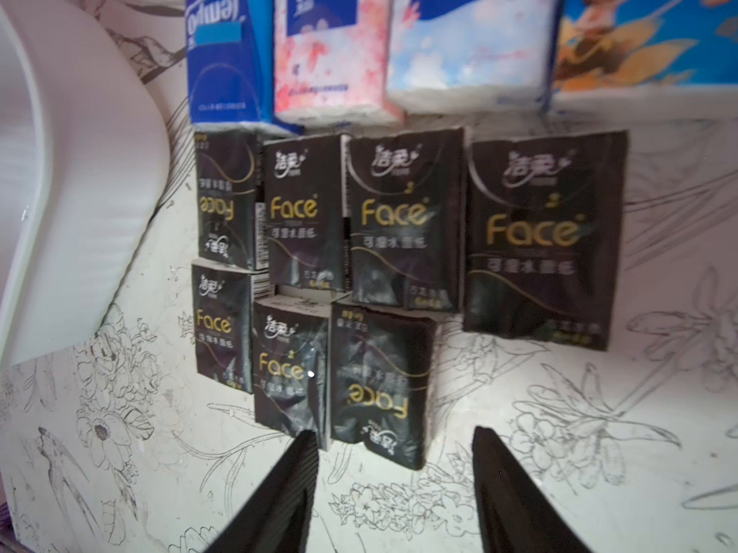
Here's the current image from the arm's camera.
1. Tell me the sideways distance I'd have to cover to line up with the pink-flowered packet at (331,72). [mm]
Left: 25 millimetres
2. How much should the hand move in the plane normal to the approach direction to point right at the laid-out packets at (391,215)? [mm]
Left: 2 millimetres and up: 53 millimetres
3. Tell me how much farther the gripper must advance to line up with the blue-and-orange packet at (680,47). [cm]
2.8 centimetres
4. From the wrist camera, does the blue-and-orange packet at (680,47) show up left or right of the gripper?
Right
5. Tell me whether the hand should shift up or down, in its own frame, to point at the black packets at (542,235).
Up
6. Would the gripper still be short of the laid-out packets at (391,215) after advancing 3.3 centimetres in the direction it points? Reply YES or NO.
YES
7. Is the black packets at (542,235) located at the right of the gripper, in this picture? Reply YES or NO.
YES
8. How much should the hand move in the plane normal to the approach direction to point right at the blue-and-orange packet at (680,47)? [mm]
Right: 68 millimetres and up: 99 millimetres
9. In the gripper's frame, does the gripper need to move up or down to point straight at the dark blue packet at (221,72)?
Up
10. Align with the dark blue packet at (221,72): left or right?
Left
